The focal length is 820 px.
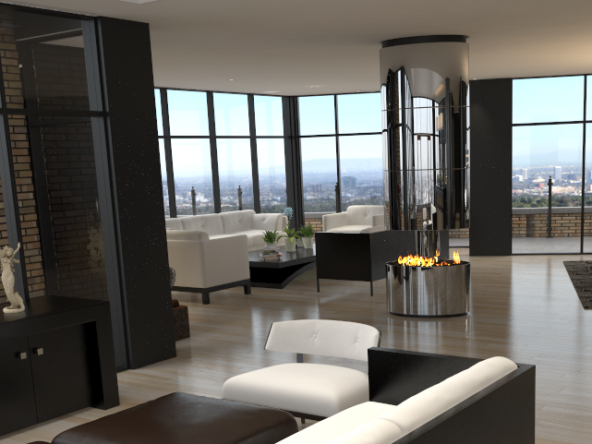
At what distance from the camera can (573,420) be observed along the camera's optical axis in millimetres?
4786

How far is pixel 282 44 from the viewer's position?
8300 mm

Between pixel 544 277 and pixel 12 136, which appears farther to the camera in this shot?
pixel 544 277

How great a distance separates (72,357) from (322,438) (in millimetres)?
2735

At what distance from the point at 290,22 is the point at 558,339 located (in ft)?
11.6

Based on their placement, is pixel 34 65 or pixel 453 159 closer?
pixel 34 65

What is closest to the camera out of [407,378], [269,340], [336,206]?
[407,378]

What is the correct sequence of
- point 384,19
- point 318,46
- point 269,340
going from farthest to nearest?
point 318,46
point 384,19
point 269,340

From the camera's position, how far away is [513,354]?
6.51 metres

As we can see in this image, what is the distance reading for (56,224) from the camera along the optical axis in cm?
623

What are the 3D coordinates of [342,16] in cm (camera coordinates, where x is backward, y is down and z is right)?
(-675, -163, 38)

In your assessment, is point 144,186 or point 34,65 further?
point 144,186

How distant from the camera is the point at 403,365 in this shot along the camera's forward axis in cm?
366

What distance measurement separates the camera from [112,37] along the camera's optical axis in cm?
654

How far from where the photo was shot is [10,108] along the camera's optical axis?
589cm

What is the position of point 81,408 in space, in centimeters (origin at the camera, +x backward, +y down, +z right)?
(-551, 126, -145)

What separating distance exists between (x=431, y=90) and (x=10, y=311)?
4.51m

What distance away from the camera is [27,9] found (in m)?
6.03

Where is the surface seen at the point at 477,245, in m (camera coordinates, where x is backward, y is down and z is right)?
(-12.97, 0.36, 2.91)

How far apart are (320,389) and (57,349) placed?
2025 millimetres

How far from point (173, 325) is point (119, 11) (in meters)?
2.52

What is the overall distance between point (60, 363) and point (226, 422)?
212 cm

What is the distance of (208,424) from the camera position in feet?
11.9
